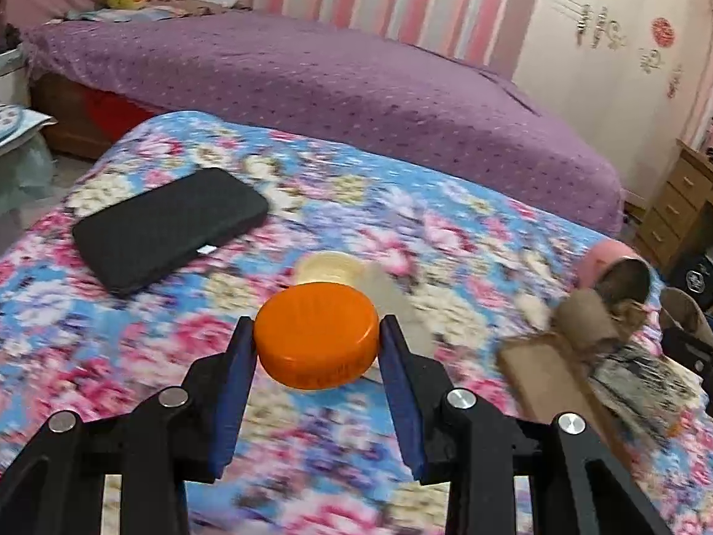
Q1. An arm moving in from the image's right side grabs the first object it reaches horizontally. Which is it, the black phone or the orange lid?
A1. The orange lid

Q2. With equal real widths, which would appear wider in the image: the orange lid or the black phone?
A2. The orange lid

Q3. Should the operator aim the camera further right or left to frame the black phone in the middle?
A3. Left

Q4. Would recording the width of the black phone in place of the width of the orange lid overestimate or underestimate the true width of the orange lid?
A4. Overestimate

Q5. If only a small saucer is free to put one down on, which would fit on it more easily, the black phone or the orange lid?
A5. The orange lid

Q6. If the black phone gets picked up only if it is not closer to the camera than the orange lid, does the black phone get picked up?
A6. Yes

